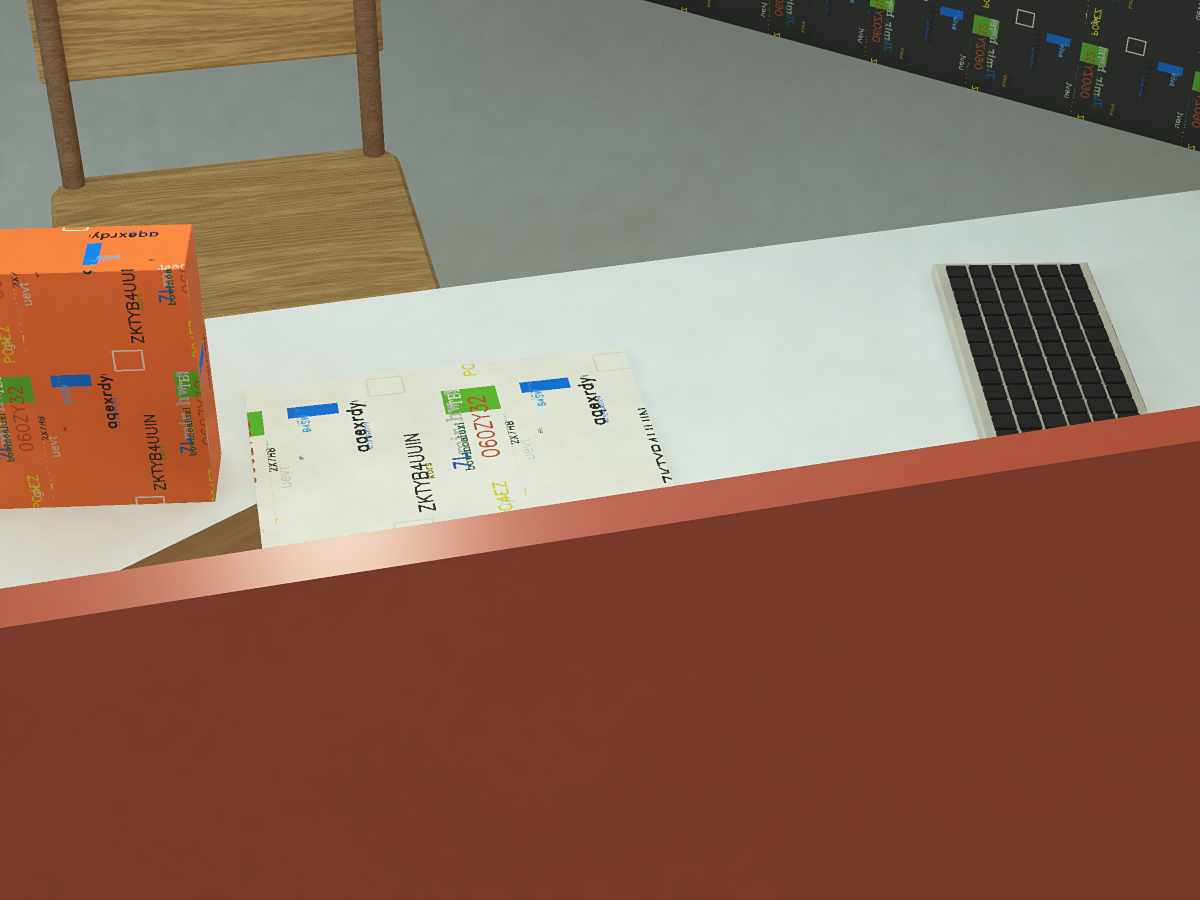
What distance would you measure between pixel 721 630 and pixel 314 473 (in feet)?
2.62

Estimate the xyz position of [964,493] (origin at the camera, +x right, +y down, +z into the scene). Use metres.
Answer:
(0.131, 0.016, 0.752)

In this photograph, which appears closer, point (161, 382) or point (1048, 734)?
point (1048, 734)

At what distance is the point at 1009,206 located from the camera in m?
3.51

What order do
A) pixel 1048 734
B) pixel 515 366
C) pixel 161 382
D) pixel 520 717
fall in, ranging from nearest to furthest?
pixel 520 717
pixel 1048 734
pixel 161 382
pixel 515 366

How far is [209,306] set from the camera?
241.0 cm

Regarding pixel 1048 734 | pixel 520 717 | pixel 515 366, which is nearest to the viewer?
pixel 520 717

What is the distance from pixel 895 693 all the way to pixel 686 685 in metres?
0.09

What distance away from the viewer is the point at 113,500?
1.49 m

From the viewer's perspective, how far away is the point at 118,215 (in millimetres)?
2571

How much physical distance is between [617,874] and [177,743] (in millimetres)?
195

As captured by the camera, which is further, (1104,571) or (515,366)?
(515,366)

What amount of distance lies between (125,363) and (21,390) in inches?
2.97

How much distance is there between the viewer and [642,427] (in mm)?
1566

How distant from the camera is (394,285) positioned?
2.45 m

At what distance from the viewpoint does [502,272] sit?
10.929 feet

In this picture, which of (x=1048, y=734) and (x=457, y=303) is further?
(x=457, y=303)

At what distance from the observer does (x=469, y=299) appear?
171.0 centimetres

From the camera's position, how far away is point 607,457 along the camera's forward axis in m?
1.54

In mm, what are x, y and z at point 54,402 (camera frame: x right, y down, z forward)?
(-374, -33, 1434)

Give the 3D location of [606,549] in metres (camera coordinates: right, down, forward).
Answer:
(0.002, 0.035, 0.725)

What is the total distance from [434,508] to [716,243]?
198.0cm

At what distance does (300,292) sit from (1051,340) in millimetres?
1067
